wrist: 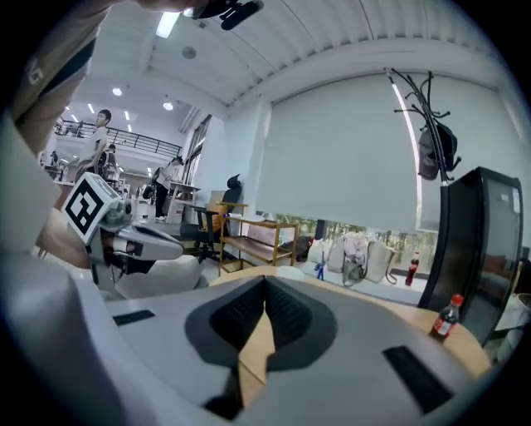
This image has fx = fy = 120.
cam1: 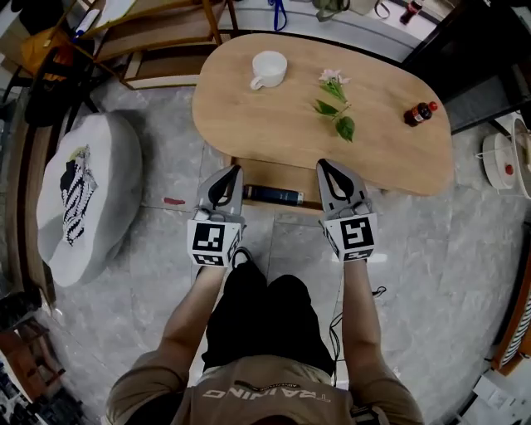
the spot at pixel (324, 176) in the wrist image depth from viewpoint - 1.17 m
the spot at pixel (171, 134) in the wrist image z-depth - 5.47 m
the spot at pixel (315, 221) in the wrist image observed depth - 1.30 m
